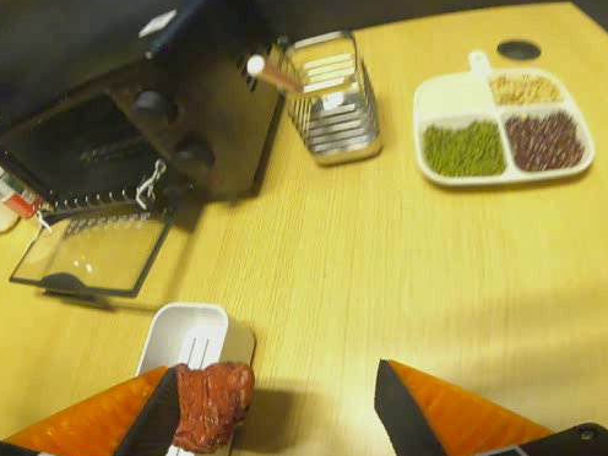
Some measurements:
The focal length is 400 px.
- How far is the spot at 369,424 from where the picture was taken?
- around 0.232 m
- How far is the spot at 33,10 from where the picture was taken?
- around 0.485 m
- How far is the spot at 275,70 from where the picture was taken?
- around 0.270 m
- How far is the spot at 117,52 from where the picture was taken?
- around 0.303 m
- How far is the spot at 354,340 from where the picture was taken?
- around 0.276 m
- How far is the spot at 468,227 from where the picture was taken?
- around 0.293 m
